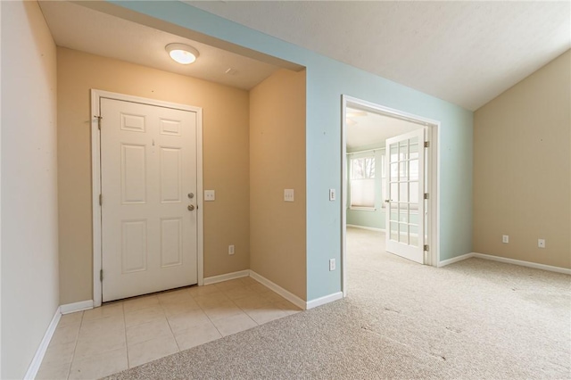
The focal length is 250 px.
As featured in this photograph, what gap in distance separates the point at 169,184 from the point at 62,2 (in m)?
1.66

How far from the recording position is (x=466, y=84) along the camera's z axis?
3.45 metres

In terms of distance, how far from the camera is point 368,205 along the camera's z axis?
7.11 meters

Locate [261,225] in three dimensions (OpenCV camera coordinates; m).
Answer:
(-0.29, 0.44, 3.07)

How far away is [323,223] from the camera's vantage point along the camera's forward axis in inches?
96.7

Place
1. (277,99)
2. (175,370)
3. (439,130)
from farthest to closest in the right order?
(439,130), (277,99), (175,370)

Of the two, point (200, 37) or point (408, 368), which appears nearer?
point (408, 368)

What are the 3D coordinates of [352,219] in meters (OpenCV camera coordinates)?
(2.05, 0.91, 7.57)

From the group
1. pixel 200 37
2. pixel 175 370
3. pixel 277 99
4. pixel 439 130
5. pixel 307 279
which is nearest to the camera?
pixel 175 370

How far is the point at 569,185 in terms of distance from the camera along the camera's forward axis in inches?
128

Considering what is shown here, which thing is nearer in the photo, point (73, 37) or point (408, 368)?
point (408, 368)

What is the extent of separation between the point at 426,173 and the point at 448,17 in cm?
198

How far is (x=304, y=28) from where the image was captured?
7.03 feet

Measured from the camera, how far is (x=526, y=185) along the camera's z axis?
11.9ft

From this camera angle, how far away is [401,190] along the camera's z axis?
4.11m

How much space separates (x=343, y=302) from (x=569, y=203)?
340cm

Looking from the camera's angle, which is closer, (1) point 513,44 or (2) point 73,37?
(2) point 73,37

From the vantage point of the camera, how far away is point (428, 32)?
8.07 ft

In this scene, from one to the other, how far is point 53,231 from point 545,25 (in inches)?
210

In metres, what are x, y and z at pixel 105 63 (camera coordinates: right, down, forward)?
(-1.78, -1.25, 2.46)

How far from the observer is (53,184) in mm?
2105

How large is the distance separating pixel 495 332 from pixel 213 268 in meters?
2.77

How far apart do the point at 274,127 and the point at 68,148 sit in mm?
1979
